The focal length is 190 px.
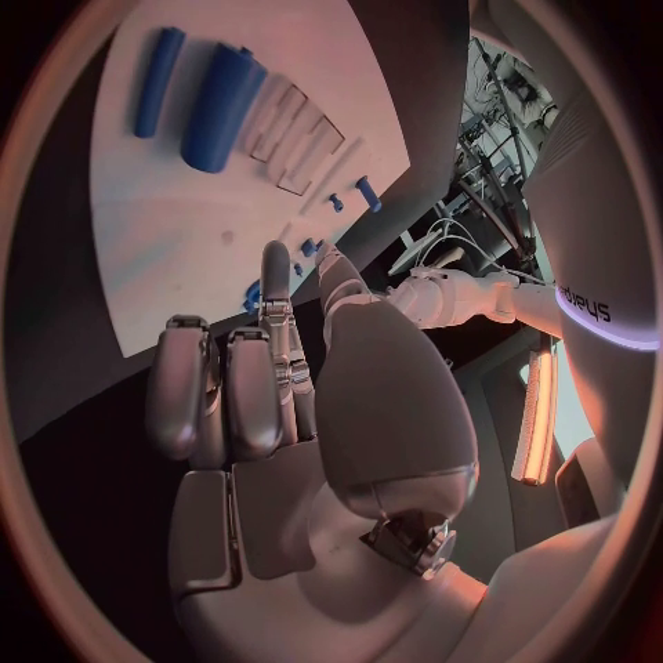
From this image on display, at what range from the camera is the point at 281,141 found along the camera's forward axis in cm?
11.6

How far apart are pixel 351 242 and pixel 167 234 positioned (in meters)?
0.401

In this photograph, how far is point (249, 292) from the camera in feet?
1.020

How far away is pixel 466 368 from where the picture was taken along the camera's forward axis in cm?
242.4

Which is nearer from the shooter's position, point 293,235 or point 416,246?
point 293,235

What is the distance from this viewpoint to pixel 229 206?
151 mm

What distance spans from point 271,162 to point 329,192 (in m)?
0.109

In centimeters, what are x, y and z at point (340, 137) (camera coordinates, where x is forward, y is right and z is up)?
(13.3, 1.3, 13.9)

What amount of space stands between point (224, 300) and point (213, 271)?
81mm

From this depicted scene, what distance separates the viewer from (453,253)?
132.8 centimetres

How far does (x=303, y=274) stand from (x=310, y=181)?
0.874ft

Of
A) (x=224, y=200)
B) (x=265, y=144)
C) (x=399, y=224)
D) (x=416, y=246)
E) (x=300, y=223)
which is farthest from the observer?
(x=416, y=246)

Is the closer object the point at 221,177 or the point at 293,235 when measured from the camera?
the point at 221,177

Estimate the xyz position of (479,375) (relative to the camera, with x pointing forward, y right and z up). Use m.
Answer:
(2.094, 2.205, -0.517)

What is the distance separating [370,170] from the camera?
0.742 feet

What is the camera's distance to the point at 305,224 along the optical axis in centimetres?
25.7

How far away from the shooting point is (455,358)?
2.544 metres

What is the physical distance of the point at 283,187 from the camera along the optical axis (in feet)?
0.499

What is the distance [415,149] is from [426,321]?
0.867 feet

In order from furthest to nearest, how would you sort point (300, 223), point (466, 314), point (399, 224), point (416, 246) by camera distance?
point (416, 246), point (399, 224), point (466, 314), point (300, 223)

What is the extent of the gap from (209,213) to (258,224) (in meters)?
0.068

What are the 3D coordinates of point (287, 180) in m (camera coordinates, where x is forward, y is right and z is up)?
(0.149, -0.035, 0.111)

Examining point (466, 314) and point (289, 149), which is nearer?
point (289, 149)
